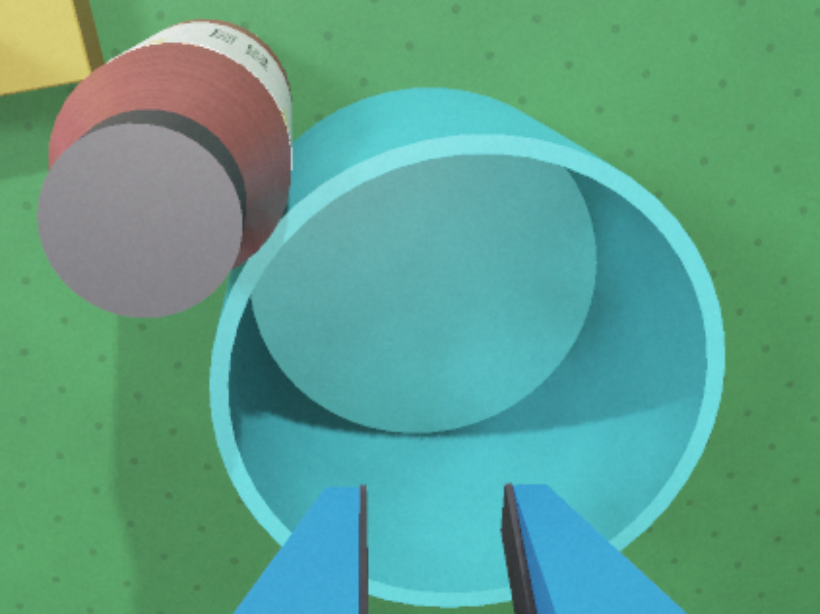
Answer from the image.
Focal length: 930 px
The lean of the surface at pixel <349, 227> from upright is 90 degrees.
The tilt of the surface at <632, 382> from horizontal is 89 degrees.
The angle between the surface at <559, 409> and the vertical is 1 degree.
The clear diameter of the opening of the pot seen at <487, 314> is 10 cm.
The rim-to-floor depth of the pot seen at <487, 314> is 7 cm.
